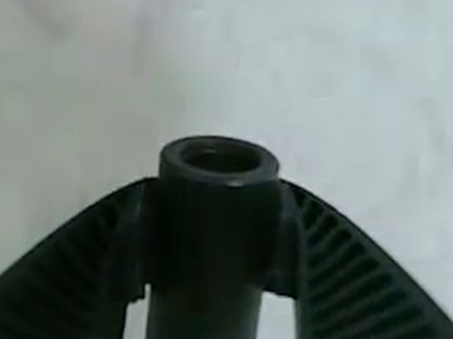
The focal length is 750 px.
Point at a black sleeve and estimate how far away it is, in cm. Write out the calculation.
Location: (213, 257)
Edges: (155, 255), (280, 264)
Apparent span = sqrt((280 - 155)^2 + (264 - 255)^2) = 125 px
Actual span ≈ 2.0 cm
Distance = focal length * actual span / apparent span = 750 * 2.0 / 125 = 12.0 cm
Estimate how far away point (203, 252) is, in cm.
11.6
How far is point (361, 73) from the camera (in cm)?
15.8
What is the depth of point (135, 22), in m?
0.159
